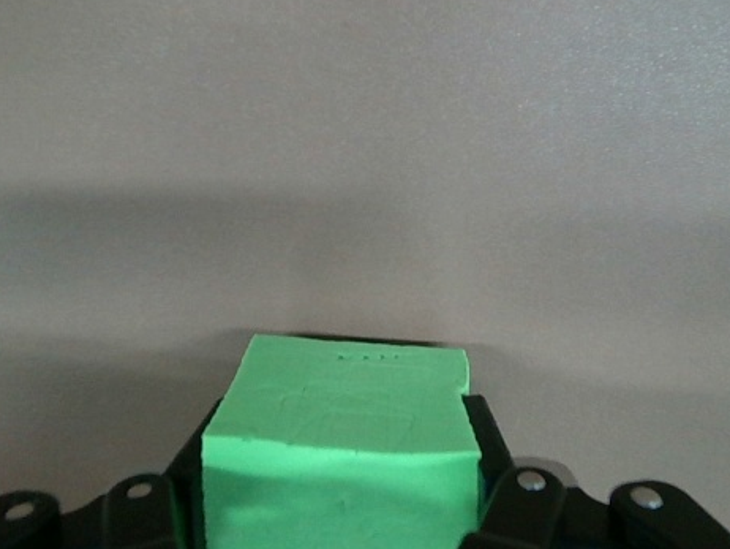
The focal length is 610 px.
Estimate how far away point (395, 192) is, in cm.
18.7
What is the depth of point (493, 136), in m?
0.185
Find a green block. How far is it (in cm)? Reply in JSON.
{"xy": [340, 450], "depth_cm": 12.0}
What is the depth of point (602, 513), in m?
0.110
